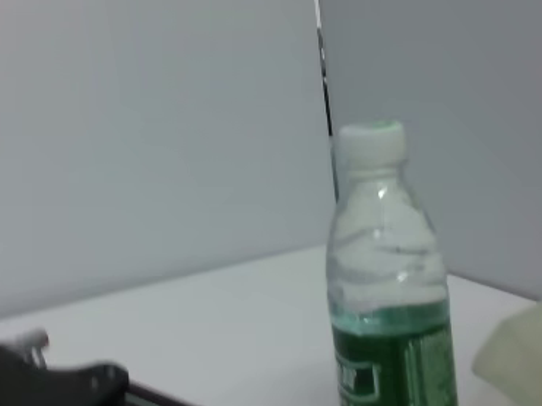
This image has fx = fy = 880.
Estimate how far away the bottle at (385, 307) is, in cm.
42.2
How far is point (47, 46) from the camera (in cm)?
81.5
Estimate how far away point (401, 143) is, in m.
0.423
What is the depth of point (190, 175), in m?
0.879
